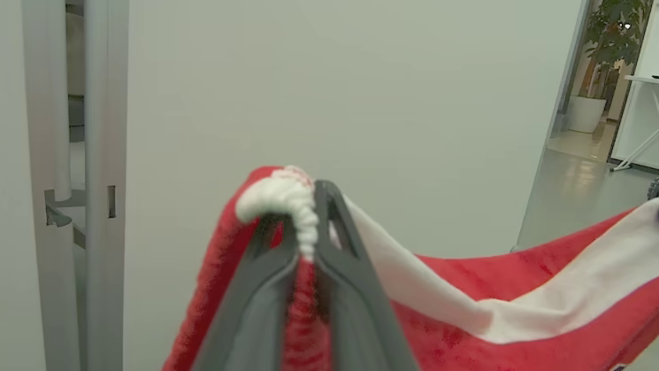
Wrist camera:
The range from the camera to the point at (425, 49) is 68 cm.
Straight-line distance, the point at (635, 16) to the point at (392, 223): 382 cm.
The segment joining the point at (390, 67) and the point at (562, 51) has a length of 53 cm.
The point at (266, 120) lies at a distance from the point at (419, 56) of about 29 cm.
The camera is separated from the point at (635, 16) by 346 cm.
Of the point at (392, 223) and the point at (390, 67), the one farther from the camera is the point at (392, 223).
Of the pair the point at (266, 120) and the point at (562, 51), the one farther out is the point at (562, 51).
